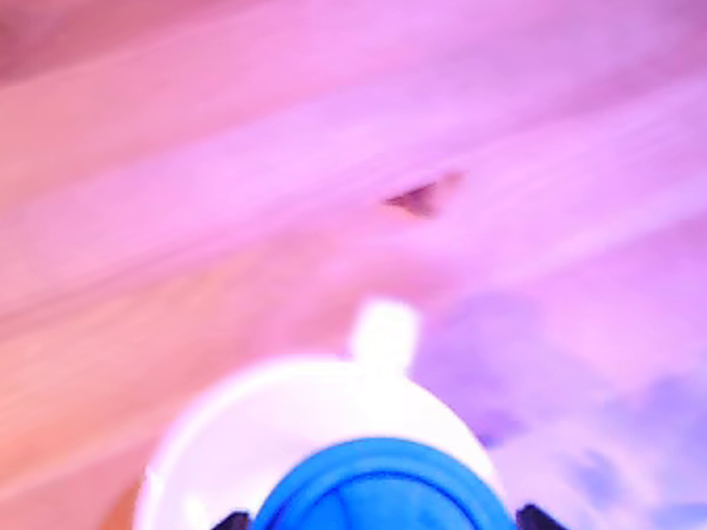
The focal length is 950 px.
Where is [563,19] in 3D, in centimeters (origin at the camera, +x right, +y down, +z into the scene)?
(7.7, -9.0, 35.9)

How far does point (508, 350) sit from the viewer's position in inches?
12.00

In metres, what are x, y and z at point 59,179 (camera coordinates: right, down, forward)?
(-0.100, -0.029, 0.327)

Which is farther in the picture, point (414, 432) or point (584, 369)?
point (584, 369)

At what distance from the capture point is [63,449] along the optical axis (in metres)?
0.288

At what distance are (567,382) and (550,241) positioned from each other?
4.9cm

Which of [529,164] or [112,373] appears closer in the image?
[112,373]

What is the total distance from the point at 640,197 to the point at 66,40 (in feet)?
0.692

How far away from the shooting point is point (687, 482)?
0.289m

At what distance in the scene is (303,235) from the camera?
0.320m

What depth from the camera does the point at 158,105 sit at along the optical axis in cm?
34.0

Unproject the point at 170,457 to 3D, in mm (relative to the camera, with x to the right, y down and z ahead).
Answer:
(-41, 44, 212)

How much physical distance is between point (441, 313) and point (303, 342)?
46 mm

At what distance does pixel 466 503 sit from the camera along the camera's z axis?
0.375 feet

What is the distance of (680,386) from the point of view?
0.988 feet

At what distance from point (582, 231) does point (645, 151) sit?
39mm

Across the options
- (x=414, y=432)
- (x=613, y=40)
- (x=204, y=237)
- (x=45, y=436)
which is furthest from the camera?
(x=613, y=40)

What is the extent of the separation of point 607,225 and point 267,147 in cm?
11.9

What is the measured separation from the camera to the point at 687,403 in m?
0.299

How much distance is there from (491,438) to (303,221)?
96 millimetres

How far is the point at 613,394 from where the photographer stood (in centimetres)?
30.0

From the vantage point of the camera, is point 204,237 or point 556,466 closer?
point 556,466

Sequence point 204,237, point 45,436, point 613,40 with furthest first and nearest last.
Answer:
point 613,40 > point 204,237 > point 45,436
